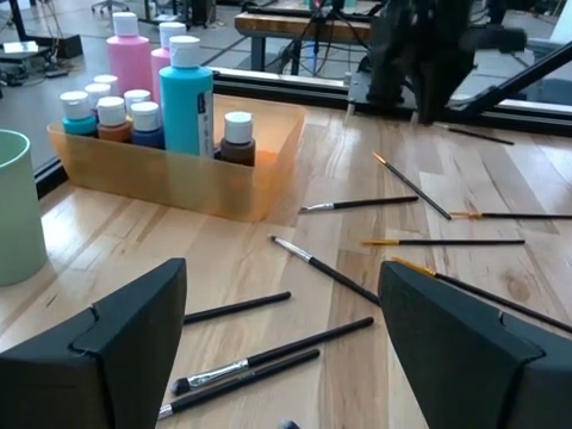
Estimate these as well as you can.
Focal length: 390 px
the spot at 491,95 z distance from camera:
65.4 centimetres.
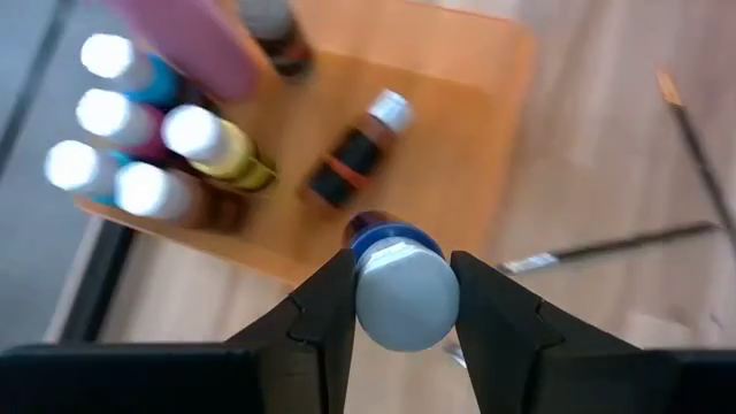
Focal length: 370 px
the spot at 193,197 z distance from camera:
21.2 centimetres.
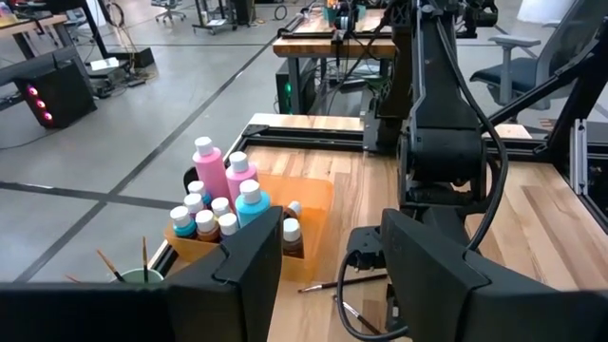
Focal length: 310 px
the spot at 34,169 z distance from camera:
227.0 centimetres.
